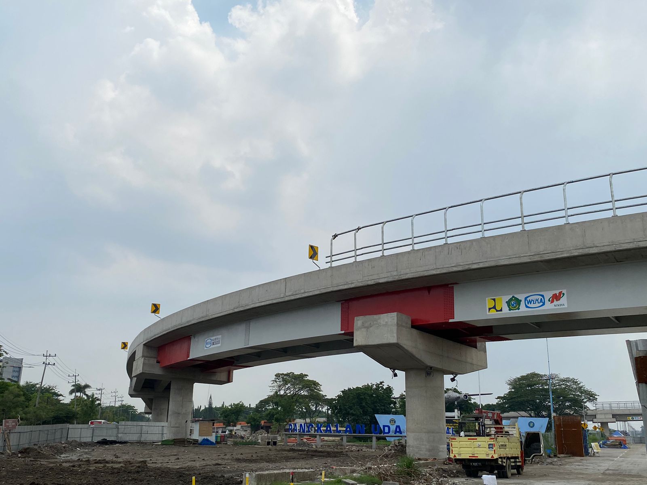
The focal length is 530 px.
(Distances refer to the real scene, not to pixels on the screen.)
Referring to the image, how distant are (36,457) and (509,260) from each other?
26.0 metres

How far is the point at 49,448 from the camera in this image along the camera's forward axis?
113 feet

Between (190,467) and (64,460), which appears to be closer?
(190,467)

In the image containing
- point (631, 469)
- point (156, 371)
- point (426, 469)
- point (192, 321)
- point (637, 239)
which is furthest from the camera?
point (156, 371)

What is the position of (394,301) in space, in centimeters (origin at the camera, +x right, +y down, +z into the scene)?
(310, 257, 2336)

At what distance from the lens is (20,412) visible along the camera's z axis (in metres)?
67.2

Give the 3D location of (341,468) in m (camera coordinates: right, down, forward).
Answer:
(0.67, 8.21, 19.42)

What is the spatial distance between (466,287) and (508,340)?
22.5 feet

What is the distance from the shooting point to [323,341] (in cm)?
2908

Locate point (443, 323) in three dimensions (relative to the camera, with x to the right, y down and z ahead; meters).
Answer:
(4.91, 3.32, 21.86)

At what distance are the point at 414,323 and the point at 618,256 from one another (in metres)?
8.21

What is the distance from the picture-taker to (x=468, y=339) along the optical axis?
85.0 ft

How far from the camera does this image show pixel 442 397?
24.0 m

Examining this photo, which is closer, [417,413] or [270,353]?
[417,413]

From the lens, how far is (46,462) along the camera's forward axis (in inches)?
1006

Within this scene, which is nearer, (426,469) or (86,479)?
(86,479)

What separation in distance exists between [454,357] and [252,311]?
10.4 meters

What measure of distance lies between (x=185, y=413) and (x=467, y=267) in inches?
1209

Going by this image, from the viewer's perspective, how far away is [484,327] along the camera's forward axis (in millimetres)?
23469

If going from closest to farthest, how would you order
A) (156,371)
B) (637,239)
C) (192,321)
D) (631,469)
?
1. (637,239)
2. (631,469)
3. (192,321)
4. (156,371)

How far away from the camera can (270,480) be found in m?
14.9

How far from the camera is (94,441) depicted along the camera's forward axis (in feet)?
161

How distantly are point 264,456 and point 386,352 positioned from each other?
12.5 metres
